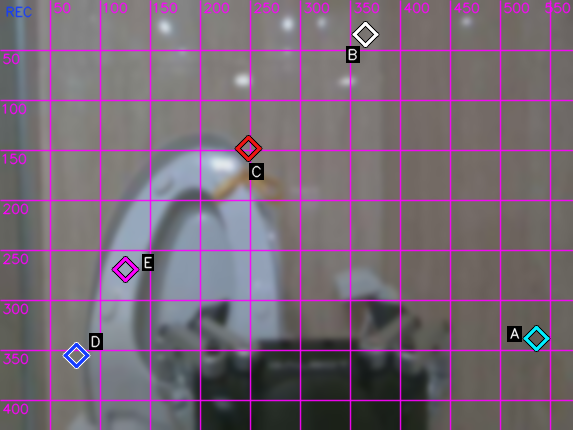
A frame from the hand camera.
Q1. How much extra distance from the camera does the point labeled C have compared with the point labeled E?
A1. around 12.2 inches

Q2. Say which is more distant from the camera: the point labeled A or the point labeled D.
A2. the point labeled D

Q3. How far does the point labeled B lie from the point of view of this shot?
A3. around 35.3 inches

